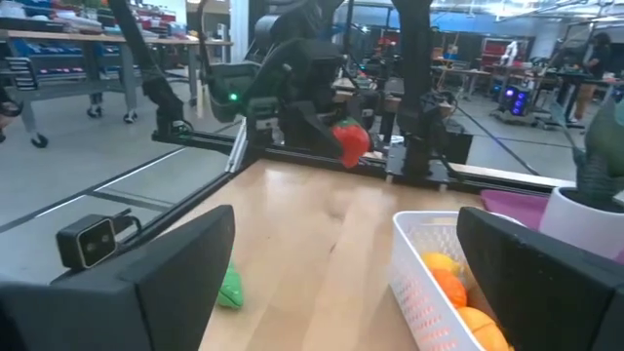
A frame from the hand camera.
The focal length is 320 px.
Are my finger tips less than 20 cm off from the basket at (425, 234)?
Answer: no
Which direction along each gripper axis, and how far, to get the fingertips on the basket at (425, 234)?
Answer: right by 12.1 cm, down by 13.7 cm, forward by 22.0 cm
